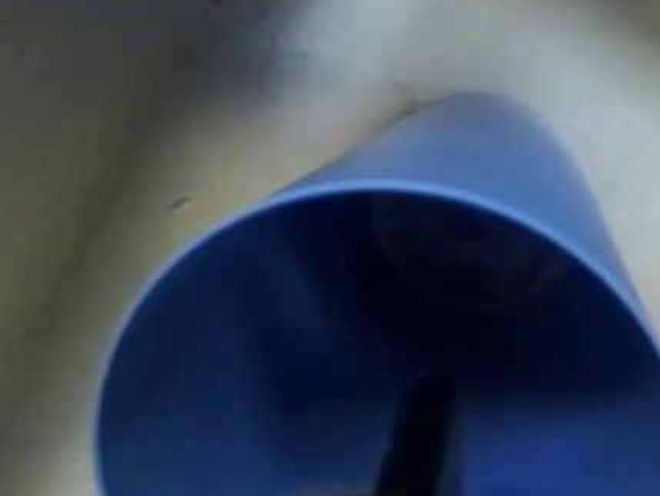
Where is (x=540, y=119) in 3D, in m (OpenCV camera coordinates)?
(0.056, -0.034, 0.297)

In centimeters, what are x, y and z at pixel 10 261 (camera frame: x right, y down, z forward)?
(-7.2, 0.3, 28.4)

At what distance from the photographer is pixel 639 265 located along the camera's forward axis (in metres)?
0.304

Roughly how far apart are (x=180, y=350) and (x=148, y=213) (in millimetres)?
136

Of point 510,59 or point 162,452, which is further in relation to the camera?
point 510,59

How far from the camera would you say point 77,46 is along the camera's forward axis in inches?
9.42

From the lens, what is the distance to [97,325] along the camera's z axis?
13.28 inches

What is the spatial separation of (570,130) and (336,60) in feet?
0.210

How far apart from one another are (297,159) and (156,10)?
60 millimetres

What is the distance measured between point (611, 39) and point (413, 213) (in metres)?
0.070

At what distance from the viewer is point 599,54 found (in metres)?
0.289

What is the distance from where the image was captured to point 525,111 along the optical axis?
0.297 meters

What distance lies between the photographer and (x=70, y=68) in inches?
9.57

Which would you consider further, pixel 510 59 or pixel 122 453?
pixel 510 59

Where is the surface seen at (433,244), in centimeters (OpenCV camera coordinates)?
(2.8, -0.1, 30.8)

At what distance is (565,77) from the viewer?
0.293m

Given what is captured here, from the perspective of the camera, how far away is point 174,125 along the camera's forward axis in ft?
1.020

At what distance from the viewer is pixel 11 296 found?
0.302m

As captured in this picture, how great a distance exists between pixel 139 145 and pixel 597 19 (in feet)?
0.403

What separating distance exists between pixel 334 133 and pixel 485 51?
0.152 ft
